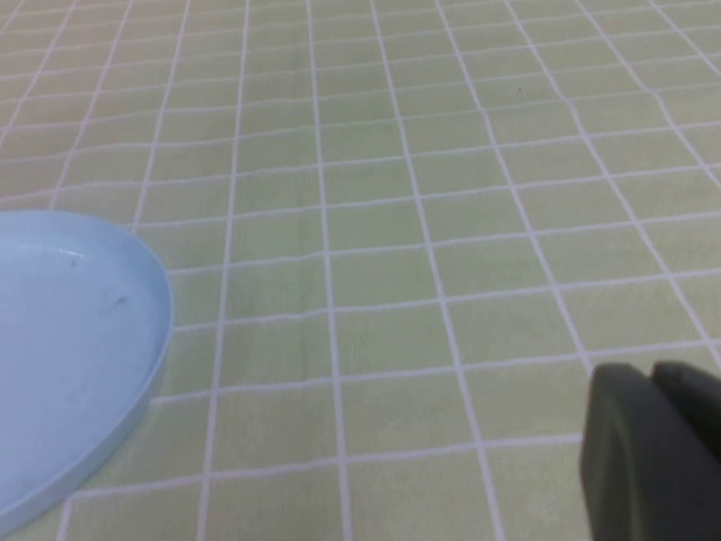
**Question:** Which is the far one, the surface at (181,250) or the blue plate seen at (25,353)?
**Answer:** the surface at (181,250)

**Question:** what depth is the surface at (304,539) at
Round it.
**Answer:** 27 cm

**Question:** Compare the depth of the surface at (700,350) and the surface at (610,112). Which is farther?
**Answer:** the surface at (610,112)

